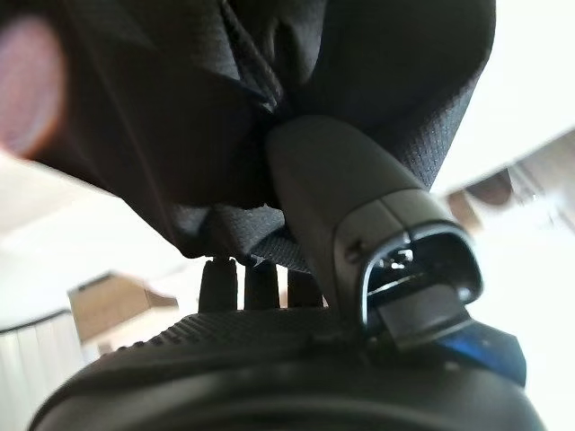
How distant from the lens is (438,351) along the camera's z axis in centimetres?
4.8

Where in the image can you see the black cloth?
[180,117]

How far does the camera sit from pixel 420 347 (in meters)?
0.048
